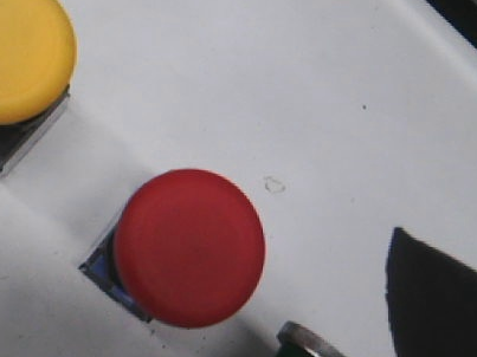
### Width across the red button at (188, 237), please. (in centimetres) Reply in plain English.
Measured across, the red button at (188, 237) comes to 3.8 cm.

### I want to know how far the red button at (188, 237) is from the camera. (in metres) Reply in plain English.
Seen from the camera, the red button at (188, 237) lies at a depth of 0.142 m.

